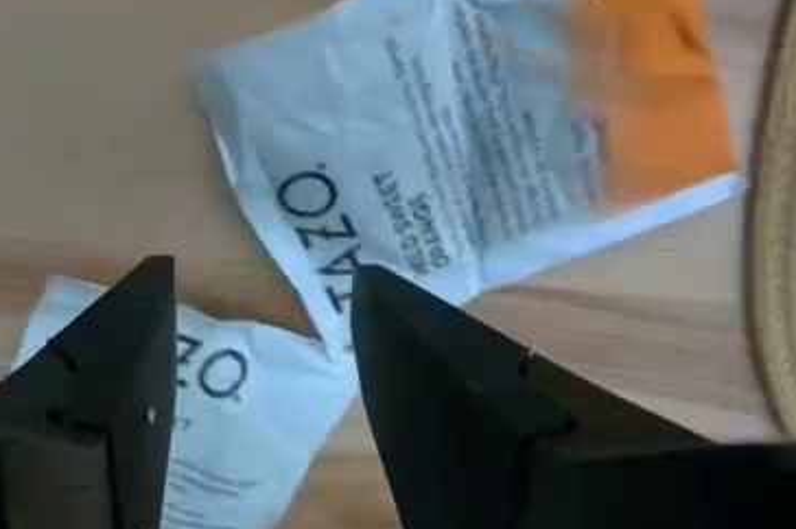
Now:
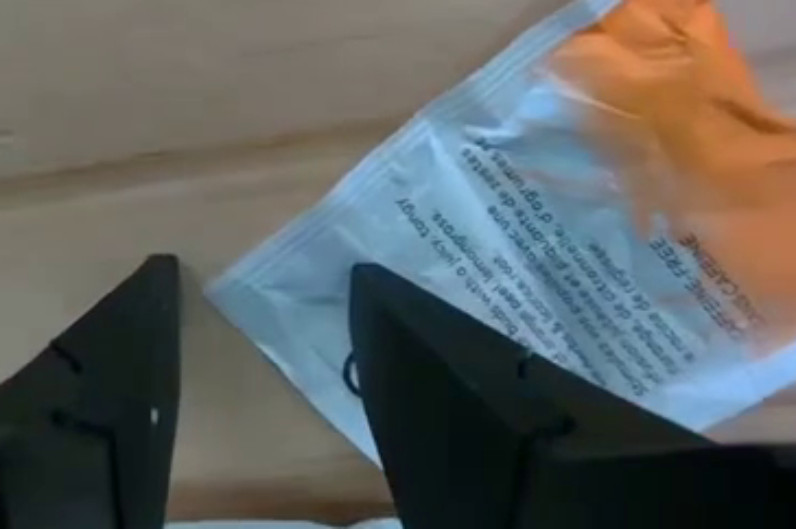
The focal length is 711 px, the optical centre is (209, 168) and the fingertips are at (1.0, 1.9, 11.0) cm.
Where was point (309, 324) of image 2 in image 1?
[265, 136]
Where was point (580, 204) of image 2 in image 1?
[530, 75]
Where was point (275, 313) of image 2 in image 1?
[239, 112]
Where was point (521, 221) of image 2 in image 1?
[475, 79]
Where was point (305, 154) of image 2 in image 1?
out of view
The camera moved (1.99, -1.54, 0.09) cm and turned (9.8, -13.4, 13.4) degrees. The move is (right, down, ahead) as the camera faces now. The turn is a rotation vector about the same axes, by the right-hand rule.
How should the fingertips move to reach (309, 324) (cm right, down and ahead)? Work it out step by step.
Same point in image 1: (265, 136)
Lens distortion: small
Without the rotation = (265, 136) rotated by (-9.8, 13.4, -13.4) degrees = (443, 226)
Shift in x = 443 - 309 = 134 px
Pixels from centre = 443 - 209 = 234 px
Depth = (focal length · move right - pixels from centre · move ahead) / shift = (711 · 1.99 - 234 · 0.09) / 134 = (1414.89 - 21.06) / 134 = 1393.83 / 134 = 10.4 cm
Right of the camera = (x - centre x) · depth / focal length = (309 - 209) · 10.4 / 711 = 1.5 cm
Down from the camera = (y - centre y) · depth / focal length = (324 - 168) · 10.4 / 711 = 2.3 cm
From the fingertips = (right, down, depth) - fingertips = (1.5, 2.3, 10.4) - (1.0, 1.9, 11.0) = (0.5, 0.4, -0.6) cm
Between the fingers? yes
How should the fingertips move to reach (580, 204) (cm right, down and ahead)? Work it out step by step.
Same point in image 1: (530, 75)
Lens distortion: small
Without the rotation = (530, 75) rotated by (-9.8, 13.4, -13.4) degrees = (727, 90)
Shift in x = 727 - 580 = 147 px
Pixels from centre = 727 - 209 = 518 px
Depth = (focal length · move right - pixels from centre · move ahead) / shift = (711 · 1.99 - 518 · 0.09) / 147 = (1414.89 - 46.62) / 147 = 1368.27 / 147 = 9.3 cm
Right of the camera = (x - centre x) · depth / focal length = (580 - 209) · 9.3 / 711 = 4.9 cm
Down from the camera = (y - centre y) · depth / focal length = (204 - 168) · 9.3 / 711 = 0.5 cm
From the fingertips = (right, down, depth) - fingertips = (4.9, 0.5, 9.3) - (1.0, 1.9, 11.0) = (3.9, -1.4, -1.7) cm
Between the fingers? no
